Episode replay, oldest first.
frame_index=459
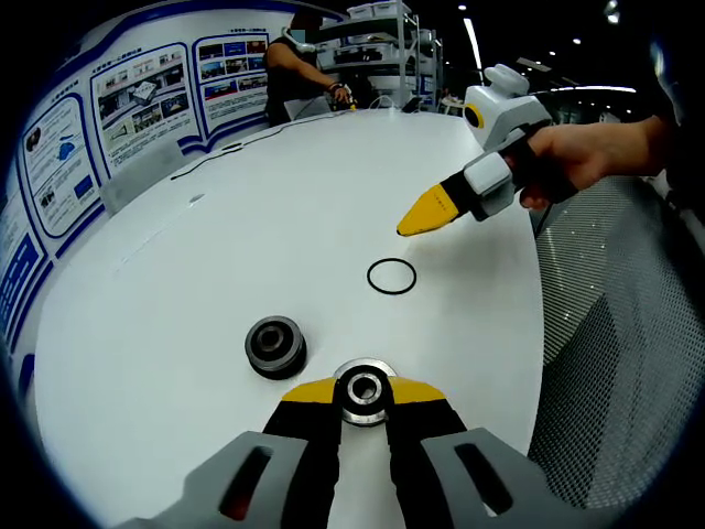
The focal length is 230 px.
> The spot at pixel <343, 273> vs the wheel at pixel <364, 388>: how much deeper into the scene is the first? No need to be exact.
9 cm
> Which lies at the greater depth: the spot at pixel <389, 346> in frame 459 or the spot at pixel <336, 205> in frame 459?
the spot at pixel <336, 205> in frame 459
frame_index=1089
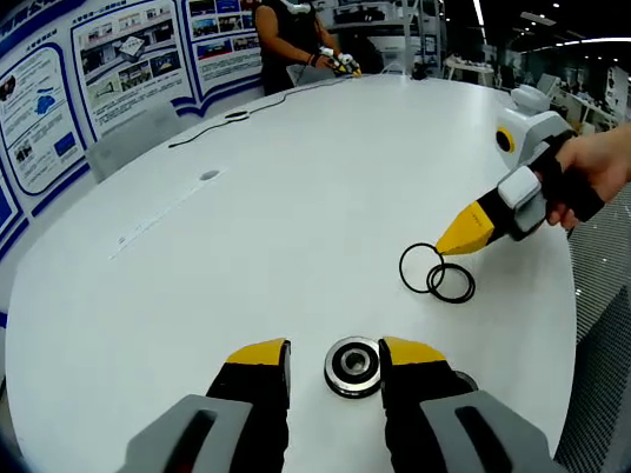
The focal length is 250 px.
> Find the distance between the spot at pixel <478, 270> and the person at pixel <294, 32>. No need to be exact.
158 cm
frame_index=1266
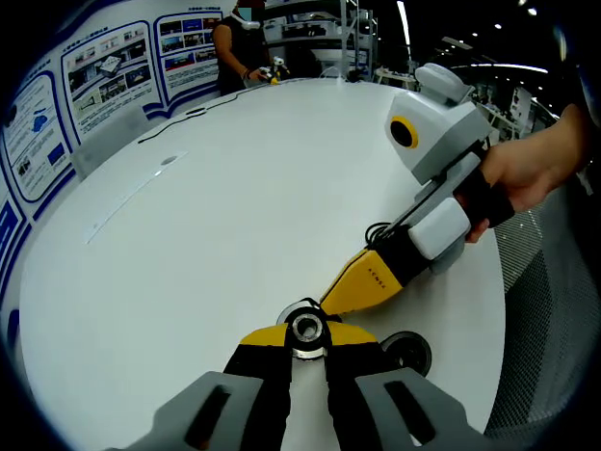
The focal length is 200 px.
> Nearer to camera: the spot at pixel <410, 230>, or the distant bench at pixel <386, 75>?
the spot at pixel <410, 230>
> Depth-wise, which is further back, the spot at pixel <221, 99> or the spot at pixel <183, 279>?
the spot at pixel <221, 99>
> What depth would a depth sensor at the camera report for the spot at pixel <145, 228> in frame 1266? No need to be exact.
22 cm
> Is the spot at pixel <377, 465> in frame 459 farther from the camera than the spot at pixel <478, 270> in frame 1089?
nope
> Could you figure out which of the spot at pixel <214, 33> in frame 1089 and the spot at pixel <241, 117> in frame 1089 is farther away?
the spot at pixel <214, 33> in frame 1089
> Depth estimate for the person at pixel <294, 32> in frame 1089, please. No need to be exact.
112 cm
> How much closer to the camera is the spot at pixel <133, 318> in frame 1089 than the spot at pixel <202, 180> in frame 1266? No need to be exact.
7 cm
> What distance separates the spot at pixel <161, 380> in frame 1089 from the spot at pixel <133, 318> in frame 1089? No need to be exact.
10 cm
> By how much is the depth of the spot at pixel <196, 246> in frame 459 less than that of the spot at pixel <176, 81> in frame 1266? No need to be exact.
119 cm
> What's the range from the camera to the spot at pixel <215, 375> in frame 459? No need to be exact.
14 cm
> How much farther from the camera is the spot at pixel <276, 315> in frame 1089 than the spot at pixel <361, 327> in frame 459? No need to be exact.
4 cm
